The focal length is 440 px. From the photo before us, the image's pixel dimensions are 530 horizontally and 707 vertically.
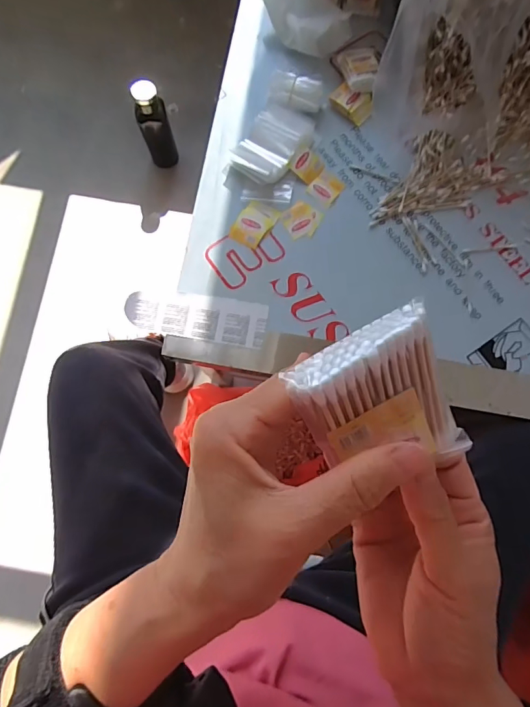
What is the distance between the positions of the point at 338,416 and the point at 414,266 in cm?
46.1

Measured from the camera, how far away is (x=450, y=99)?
603 mm

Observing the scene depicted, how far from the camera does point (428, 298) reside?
22.27 inches

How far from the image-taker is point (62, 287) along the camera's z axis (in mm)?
1078

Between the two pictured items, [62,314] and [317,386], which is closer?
[317,386]

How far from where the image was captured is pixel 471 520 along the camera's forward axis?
22.2 centimetres

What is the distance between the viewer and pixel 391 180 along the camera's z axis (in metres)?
0.60

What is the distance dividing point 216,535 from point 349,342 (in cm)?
8.9

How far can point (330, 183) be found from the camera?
0.60 m

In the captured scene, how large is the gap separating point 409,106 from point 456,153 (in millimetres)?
93

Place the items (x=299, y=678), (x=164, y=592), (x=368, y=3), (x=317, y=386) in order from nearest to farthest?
(x=317, y=386) < (x=164, y=592) < (x=299, y=678) < (x=368, y=3)

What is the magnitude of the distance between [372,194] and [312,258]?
0.401 ft

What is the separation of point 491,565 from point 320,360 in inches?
5.72

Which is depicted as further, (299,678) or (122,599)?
(299,678)

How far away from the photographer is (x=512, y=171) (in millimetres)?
596

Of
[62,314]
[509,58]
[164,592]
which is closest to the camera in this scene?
[164,592]

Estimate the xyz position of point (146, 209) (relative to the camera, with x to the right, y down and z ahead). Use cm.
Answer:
(-31.2, -37.9, 115.7)

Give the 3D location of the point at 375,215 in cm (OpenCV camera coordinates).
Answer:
(14.8, -18.5, 59.0)

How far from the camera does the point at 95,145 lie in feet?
3.65

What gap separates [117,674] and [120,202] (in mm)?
1124

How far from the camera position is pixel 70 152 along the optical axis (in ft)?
3.65

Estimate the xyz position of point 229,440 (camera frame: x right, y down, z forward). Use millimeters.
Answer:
(-14, 34, 173)

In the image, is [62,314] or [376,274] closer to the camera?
[376,274]
